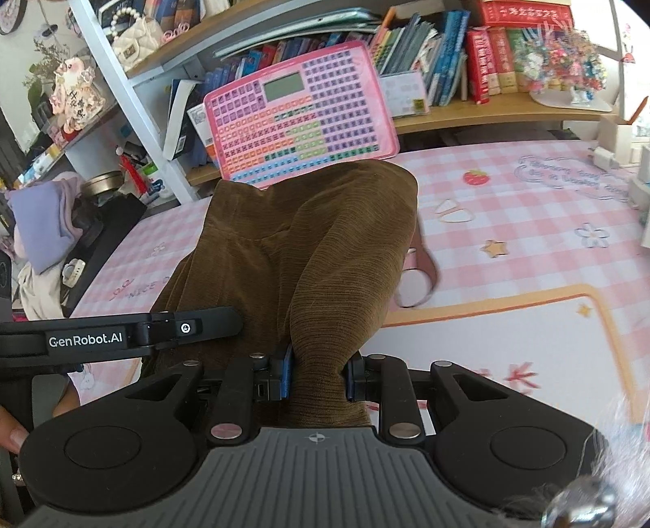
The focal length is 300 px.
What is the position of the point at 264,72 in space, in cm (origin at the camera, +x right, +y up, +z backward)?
(-8.7, 34.8, -44.5)

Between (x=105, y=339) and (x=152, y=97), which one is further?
(x=152, y=97)

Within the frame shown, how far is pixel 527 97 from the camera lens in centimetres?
40.5

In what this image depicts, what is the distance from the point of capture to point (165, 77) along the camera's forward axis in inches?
22.37

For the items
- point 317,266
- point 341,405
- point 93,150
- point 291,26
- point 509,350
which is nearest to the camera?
point 341,405

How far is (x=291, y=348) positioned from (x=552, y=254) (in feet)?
0.879

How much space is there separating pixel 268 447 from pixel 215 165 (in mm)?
661

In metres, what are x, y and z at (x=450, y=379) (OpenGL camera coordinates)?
(0.038, -0.031, -0.076)

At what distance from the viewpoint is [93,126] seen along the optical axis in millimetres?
608

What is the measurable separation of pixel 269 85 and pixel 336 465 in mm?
544

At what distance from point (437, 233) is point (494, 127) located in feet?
1.060

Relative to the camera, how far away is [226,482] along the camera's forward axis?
0.138 feet

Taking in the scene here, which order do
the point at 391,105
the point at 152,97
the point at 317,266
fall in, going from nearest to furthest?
the point at 317,266, the point at 391,105, the point at 152,97

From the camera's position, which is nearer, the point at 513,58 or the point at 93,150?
the point at 513,58

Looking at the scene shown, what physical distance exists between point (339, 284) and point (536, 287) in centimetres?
20.1

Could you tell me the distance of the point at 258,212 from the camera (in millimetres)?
207

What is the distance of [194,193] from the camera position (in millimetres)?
629

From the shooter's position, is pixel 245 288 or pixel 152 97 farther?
pixel 152 97

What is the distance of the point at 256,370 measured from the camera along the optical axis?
0.321 feet

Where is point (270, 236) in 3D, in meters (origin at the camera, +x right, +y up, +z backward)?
(-0.028, 0.022, -0.195)

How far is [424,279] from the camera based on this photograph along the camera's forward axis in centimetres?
27.0

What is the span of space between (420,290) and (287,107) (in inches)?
14.98

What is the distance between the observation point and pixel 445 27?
36.2 centimetres
